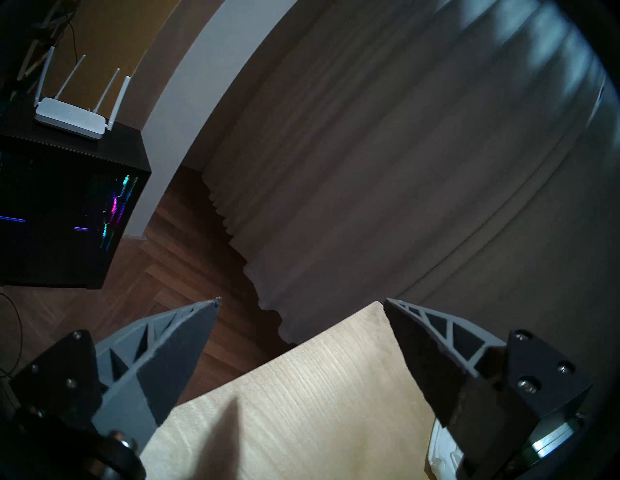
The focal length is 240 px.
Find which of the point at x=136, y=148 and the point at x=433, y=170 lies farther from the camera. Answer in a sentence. Ranking the point at x=136, y=148 and the point at x=433, y=170 by depth, the farther comes out as the point at x=433, y=170.
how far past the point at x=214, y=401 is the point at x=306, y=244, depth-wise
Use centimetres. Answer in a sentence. In this image, the point at x=306, y=244 is behind the point at x=214, y=401 by roughly 115.7 centimeters.
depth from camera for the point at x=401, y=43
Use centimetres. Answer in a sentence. Along the camera's viewing axis, the point at x=401, y=43 is 113.3 centimeters out.
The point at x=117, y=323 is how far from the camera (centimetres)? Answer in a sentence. The distance between the lens and the point at x=117, y=323 is 76.0 centimeters.
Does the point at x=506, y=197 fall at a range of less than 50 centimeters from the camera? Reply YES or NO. NO.
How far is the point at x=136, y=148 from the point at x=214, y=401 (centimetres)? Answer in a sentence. The point at x=136, y=148 and the point at x=214, y=401 are 73.3 centimeters apart.
